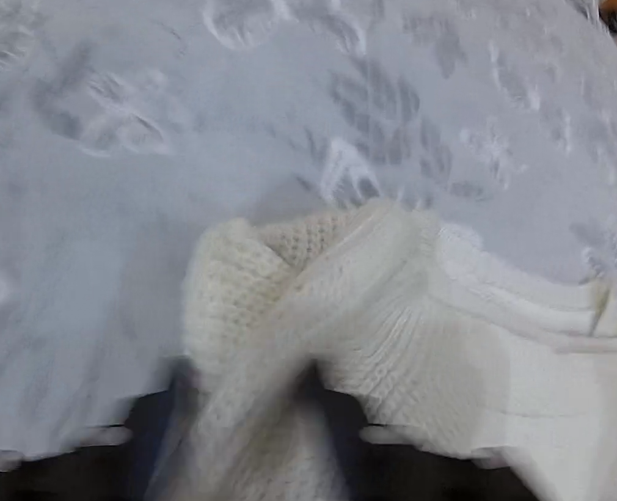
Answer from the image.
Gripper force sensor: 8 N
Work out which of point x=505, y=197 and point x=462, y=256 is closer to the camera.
Point x=462, y=256.
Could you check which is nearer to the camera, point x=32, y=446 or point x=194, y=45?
Point x=32, y=446.
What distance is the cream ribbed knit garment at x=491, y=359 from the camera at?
182 millimetres.
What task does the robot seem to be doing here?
It seems to be picking up or arranging a piece of clothing.
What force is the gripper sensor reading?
8 N
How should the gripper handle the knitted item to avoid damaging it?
Grip gently and avoid snagging the knit
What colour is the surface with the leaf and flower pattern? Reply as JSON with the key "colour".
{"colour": "grey"}
